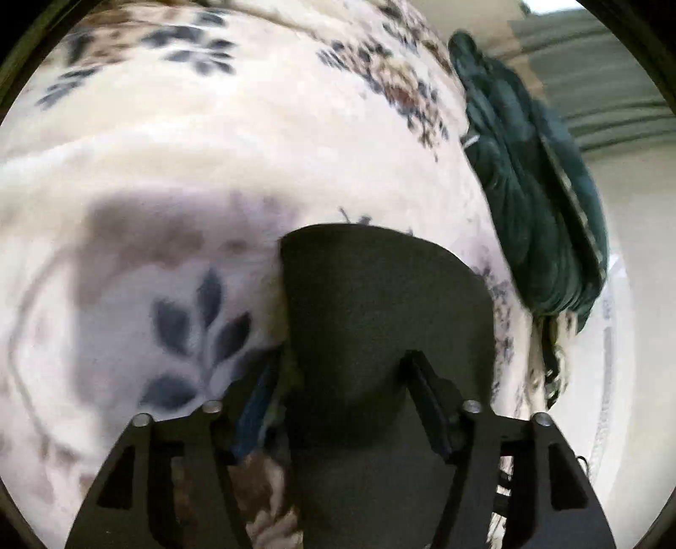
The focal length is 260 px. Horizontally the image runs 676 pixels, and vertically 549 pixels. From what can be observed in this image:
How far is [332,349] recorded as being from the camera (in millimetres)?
118

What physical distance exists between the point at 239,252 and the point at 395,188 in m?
0.156

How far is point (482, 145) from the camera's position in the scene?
35.9 cm

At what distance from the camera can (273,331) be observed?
13.2 cm

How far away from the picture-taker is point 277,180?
14.3cm

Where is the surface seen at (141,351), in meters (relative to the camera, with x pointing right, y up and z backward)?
(-0.088, -0.028, -0.088)

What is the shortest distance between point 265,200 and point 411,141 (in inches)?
8.12

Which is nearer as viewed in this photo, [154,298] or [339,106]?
[154,298]

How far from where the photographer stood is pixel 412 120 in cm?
26.2

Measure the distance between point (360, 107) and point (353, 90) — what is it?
0.94 inches

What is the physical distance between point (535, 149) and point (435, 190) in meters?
0.372

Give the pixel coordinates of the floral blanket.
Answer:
(177, 168)

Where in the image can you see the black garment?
[380,320]

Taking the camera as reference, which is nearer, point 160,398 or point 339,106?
point 160,398

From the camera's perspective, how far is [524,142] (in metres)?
0.384

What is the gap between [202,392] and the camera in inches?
4.07

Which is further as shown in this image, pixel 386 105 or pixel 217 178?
pixel 386 105

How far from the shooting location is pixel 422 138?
0.270 m

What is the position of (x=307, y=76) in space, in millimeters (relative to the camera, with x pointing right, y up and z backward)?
(-28, 182, -166)
